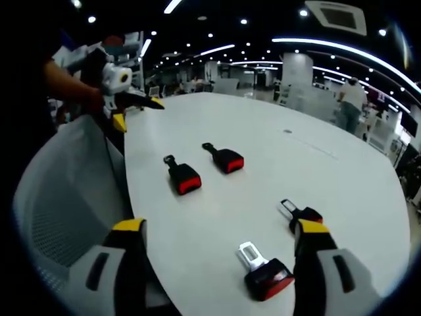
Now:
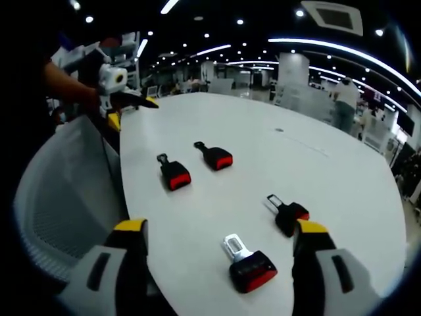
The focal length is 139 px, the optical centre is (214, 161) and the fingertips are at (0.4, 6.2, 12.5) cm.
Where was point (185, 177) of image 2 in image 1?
[195, 180]
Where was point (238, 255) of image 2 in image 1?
[254, 264]
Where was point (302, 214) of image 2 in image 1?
[316, 220]
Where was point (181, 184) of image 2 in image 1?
[191, 188]
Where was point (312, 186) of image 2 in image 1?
[323, 189]
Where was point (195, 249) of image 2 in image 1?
[208, 258]
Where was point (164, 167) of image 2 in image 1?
[172, 170]
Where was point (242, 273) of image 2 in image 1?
[259, 282]
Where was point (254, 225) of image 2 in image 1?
[269, 231]
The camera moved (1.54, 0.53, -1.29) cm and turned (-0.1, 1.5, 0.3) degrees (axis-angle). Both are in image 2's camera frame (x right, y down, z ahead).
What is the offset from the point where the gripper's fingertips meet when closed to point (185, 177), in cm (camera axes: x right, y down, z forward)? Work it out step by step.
In image 1: (195, 180)
Lens distortion: small
Corrected for the turn = (195, 180) rotated by (0.1, -1.5, -0.3) degrees = (191, 180)
Shift in x = 191 - 185 = 6 px, too small to triangulate
Depth: about 26.7 cm
Right of the camera: about -5.7 cm
Down from the camera: about 3.2 cm
From the fingertips = (right, down, depth) - fingertips = (-5.7, 3.2, 26.7) - (0.4, 6.2, 12.5) = (-6.1, -3.0, 14.2) cm
Would the fingertips close on that exact spot? no
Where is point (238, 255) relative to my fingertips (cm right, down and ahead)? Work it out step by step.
In image 1: (254, 264)
Lens distortion: too large to triangulate
Depth: about 14.9 cm
Right of the camera: about 3.1 cm
Down from the camera: about 12.4 cm
From the fingertips = (right, down, depth) - fingertips = (3.1, 12.4, 14.9) - (0.4, 6.2, 12.5) = (2.7, 6.2, 2.4) cm
Would the fingertips close on that exact spot? no
